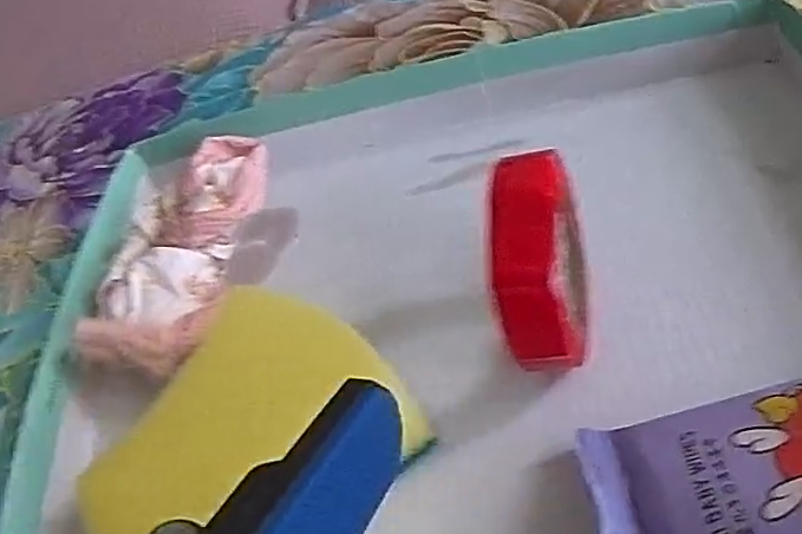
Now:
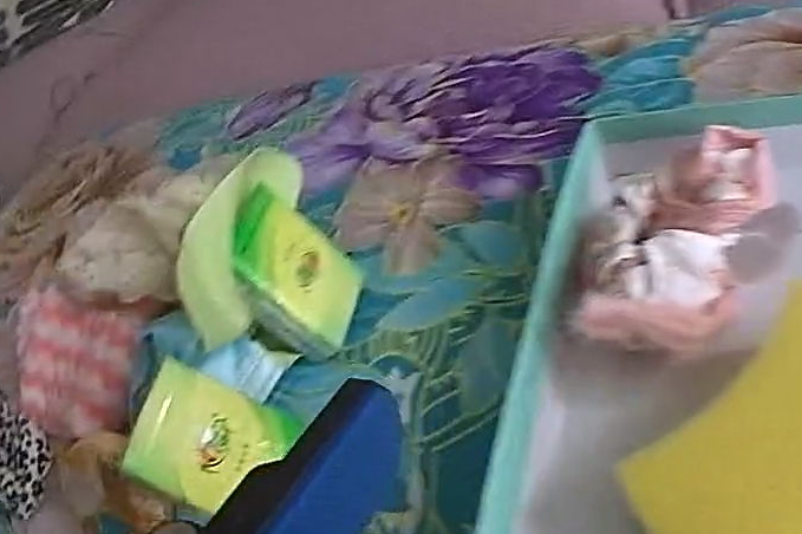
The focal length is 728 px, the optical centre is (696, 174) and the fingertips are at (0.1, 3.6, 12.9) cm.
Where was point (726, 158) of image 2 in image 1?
[218, 169]
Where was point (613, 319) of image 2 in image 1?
[97, 339]
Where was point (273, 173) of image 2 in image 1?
out of view
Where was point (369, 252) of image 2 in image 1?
out of view
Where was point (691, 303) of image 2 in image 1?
[165, 319]
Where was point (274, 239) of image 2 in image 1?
out of view
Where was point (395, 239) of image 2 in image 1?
[8, 280]
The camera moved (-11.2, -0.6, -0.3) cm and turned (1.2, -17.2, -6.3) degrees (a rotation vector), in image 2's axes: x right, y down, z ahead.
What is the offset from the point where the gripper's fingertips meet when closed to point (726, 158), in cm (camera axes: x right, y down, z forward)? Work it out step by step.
Match in image 1: (218, 169)
Lens distortion: too large to triangulate
Depth by eye ≈ 27.0 cm
Right of the camera = (x - centre x) × depth / focal length = (726 - 696) × 27.0 / 728 = 1.1 cm
Down from the camera = (y - centre y) × depth / focal length = (158 - 174) × 27.0 / 728 = -0.6 cm
Offset = (right, down, depth) - fingertips = (1.1, -0.6, 27.0) - (0.1, 3.6, 12.9) = (1.0, -4.2, 14.1) cm
Between the fingers? no
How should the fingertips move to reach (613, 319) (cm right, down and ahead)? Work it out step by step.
Match in image 1: (97, 339)
Lens distortion: too large to triangulate
Depth by eye ≈ 22.2 cm
Right of the camera = (x - centre x) × depth / focal length = (613 - 696) × 22.2 / 728 = -2.5 cm
Down from the camera = (y - centre y) × depth / focal length = (319 - 174) × 22.2 / 728 = 4.4 cm
Offset = (right, down, depth) - fingertips = (-2.5, 4.4, 22.2) - (0.1, 3.6, 12.9) = (-2.6, 0.8, 9.3) cm
Between the fingers? no
